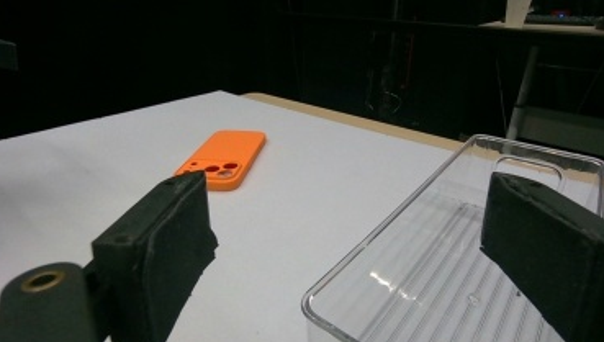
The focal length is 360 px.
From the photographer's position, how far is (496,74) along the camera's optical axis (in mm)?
1653

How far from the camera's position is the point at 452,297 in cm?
24.1

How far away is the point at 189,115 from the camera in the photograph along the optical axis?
0.61 meters

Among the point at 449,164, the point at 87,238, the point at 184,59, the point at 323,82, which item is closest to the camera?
the point at 449,164

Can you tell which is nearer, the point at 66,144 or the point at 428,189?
the point at 428,189

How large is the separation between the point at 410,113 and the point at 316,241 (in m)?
1.96

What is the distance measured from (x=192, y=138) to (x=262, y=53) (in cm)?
108.1

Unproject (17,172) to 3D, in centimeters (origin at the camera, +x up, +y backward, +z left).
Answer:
(-0.2, -42.5, 33.2)

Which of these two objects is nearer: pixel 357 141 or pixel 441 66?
pixel 357 141

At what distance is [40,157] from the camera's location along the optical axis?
0.46m

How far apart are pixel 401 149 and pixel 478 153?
6.19 inches

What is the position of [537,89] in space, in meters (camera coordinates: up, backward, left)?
(0.392, -1.647, -1.129)

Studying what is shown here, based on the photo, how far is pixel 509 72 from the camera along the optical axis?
162.8 centimetres

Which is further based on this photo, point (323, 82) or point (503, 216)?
point (323, 82)

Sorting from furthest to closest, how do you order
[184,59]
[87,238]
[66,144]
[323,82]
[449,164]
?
1. [323,82]
2. [184,59]
3. [66,144]
4. [87,238]
5. [449,164]

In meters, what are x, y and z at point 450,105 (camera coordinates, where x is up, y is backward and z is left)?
(0.329, -1.751, -0.748)

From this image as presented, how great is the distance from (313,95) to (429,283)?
1.64m

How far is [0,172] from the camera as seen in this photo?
1.395 ft

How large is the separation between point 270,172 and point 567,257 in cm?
36.6

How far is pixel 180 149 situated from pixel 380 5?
71.84 inches

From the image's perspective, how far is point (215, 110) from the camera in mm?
633

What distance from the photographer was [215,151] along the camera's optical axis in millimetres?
446

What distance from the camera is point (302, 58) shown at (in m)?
1.73
